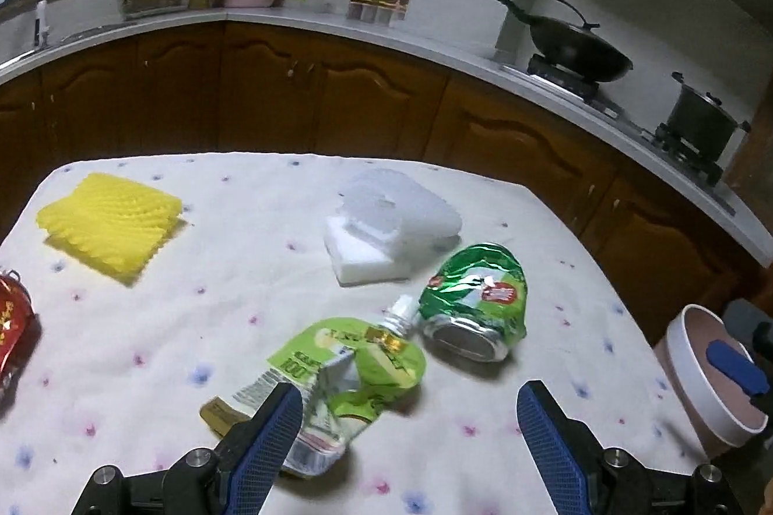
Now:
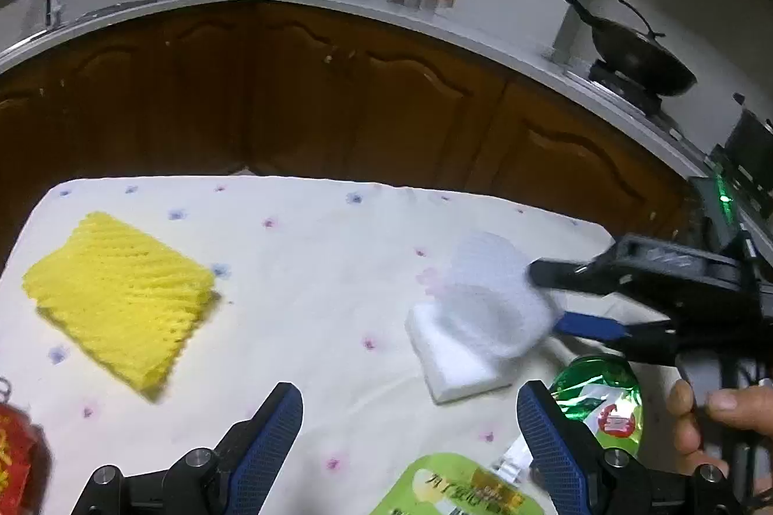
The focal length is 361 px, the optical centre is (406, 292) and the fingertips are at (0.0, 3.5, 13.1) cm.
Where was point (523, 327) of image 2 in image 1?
[416, 226]
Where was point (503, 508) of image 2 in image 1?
[386, 349]
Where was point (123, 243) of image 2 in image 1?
[116, 188]
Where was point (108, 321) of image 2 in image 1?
[101, 233]
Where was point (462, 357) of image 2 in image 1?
[361, 246]
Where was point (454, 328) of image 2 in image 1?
[357, 231]
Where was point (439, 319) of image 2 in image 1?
[346, 225]
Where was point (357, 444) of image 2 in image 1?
[273, 307]
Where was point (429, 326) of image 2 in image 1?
[337, 229]
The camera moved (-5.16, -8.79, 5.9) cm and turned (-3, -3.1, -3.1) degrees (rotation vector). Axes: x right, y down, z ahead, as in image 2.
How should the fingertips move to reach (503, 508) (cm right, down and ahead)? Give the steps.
Same point in image 1: (386, 349)
Lens distortion: too large to triangulate
Depth ≈ 15.1 cm
Right of the camera ≈ 4.8 cm
Down from the camera ≈ 10.7 cm
Offset = (right, down, depth) − fingertips = (4.8, 10.7, 15.1) − (0.0, 3.5, 13.1) = (4.8, 7.2, 2.0) cm
Would the fingertips close on that exact spot? no
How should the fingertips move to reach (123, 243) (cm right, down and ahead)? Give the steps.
Same point in image 1: (116, 188)
Lens distortion: too large to triangulate
Depth ≈ 18.8 cm
Right of the camera ≈ -19.3 cm
Down from the camera ≈ -3.3 cm
Offset = (right, down, depth) − fingertips = (-19.3, -3.3, 18.8) − (0.0, 3.5, 13.1) = (-19.3, -6.8, 5.7) cm
Would the fingertips close on that exact spot? no
